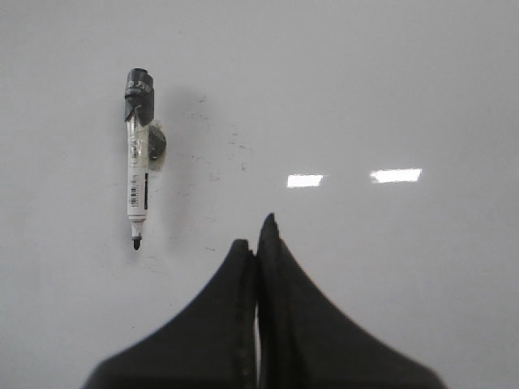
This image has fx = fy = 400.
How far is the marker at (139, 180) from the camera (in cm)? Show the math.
Real size: about 13.5 cm
Edges: (139, 69), (139, 245)
Apparent size = 245 - 69 = 176 px
Depth = focal length * real size / apparent size = 400 * 13.5 / 176 = 30.7 cm
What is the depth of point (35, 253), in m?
0.319
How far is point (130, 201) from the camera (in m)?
0.301
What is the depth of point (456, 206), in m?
0.309
